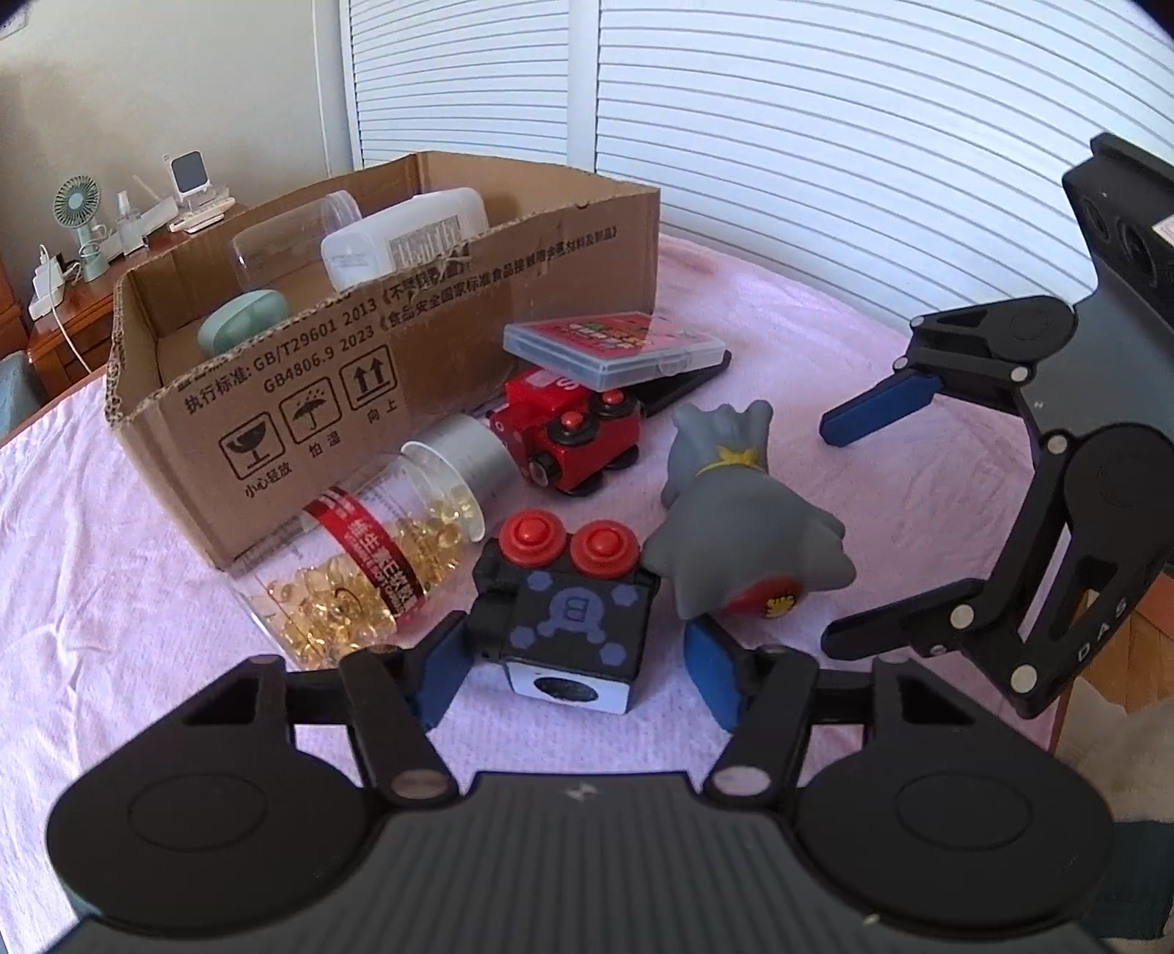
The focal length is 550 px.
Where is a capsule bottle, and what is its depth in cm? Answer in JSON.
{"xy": [366, 565], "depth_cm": 13.5}
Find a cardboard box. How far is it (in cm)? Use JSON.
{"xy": [366, 366], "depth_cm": 17.8}
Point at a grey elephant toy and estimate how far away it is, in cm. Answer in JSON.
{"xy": [734, 529], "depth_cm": 14.2}
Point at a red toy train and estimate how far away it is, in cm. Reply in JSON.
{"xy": [573, 434], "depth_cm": 18.7}
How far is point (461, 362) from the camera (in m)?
0.210
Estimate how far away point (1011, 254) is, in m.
0.343
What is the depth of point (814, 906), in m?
0.038
